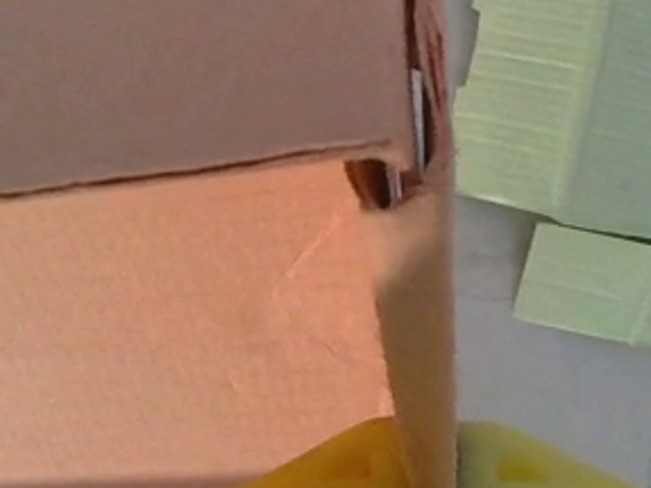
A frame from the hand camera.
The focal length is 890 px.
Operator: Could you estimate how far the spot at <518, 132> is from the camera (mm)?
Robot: approximately 279 mm
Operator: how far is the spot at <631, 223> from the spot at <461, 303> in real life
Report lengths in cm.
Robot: approximately 6.1 cm
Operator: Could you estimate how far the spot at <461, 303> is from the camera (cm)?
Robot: approximately 29.4 cm
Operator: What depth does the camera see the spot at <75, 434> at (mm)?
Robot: approximately 181 mm
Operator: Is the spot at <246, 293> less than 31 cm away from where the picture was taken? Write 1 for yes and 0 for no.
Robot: 1
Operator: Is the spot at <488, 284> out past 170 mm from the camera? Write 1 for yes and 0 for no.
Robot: 1
